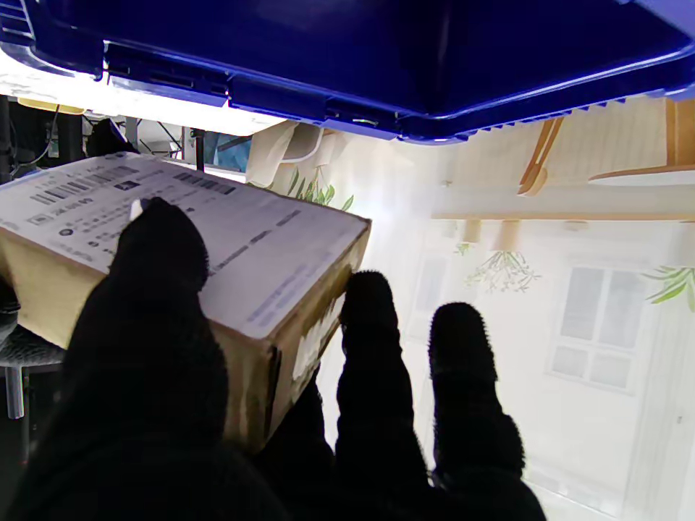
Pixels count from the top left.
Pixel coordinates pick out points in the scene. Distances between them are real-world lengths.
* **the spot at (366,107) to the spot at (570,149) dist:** 44.3 cm
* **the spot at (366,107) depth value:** 30.5 cm
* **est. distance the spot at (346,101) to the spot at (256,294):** 22.4 cm
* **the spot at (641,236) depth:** 54.3 cm
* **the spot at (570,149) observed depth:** 62.2 cm
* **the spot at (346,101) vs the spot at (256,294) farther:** the spot at (346,101)
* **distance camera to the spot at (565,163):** 62.3 cm
